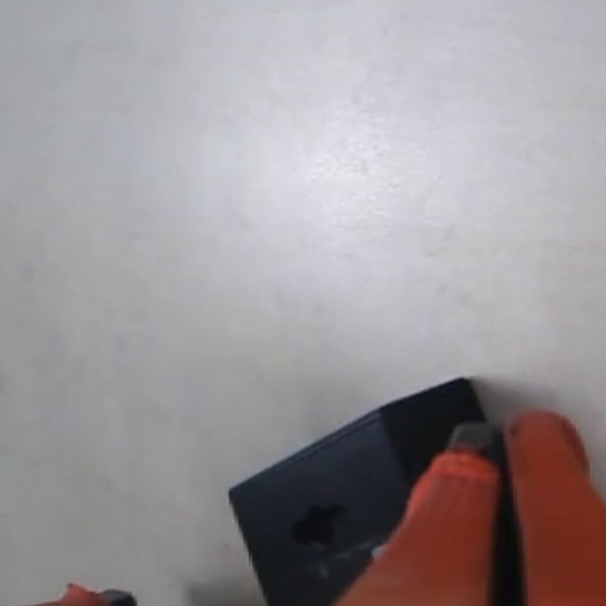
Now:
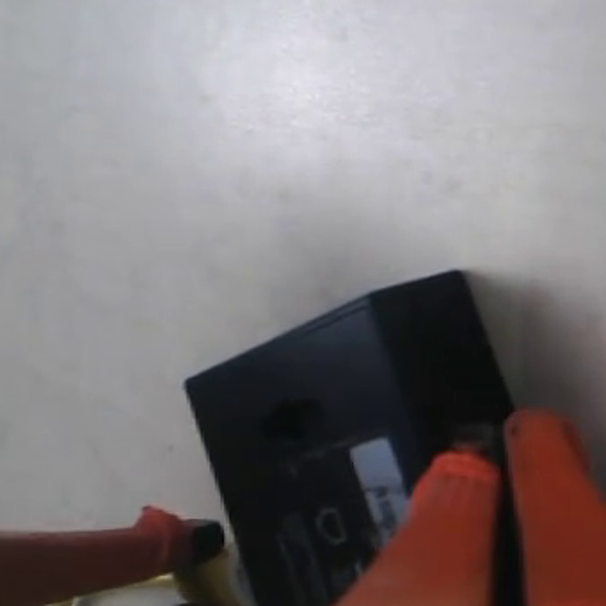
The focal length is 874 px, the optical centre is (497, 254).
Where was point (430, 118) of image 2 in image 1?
[441, 237]
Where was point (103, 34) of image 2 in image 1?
[159, 171]
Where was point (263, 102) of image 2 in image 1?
[297, 226]
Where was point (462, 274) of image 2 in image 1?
[469, 382]
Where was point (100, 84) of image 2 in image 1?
[156, 214]
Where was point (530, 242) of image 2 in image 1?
[533, 346]
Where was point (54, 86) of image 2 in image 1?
[116, 217]
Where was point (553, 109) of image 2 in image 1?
[546, 227]
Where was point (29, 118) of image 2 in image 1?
[94, 246]
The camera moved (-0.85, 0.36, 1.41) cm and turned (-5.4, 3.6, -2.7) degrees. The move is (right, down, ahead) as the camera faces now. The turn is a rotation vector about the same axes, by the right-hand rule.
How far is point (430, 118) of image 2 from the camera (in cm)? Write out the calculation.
Match in image 1: (441, 237)
Lens distortion: small
Without the rotation = (441, 237) rotated by (5.4, -3.6, 2.7) degrees = (388, 150)
Parallax in x = 388 − 430 = -42 px
Pixels from centre = 388 − 497 = -109 px
Depth = (focal length × move right − pixels from centre × move ahead) ÷ parallax = (874 × (-0.85) − (-109) × 1.41) ÷ (-42) = (-742.9 − (-153.69)) ÷ (-42) = -589.21 ÷ (-42) = 14.0 cm
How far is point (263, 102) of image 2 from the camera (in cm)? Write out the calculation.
Match in image 1: (297, 226)
Lens distortion: small
Without the rotation = (297, 226) rotated by (5.4, -3.6, 2.7) degrees = (240, 131)
Parallax in y = 131 − 102 = 29 px
Pixels from centre = 131 − 254 = -123 px
Depth = (focal length × move down − pixels from centre × move ahead) ÷ parallax = (874 × 0.36 − (-123) × 1.41) ÷ 29 = (314.64 − (-173.43)) ÷ 29 = 488.07 ÷ 29 = 16.8 cm
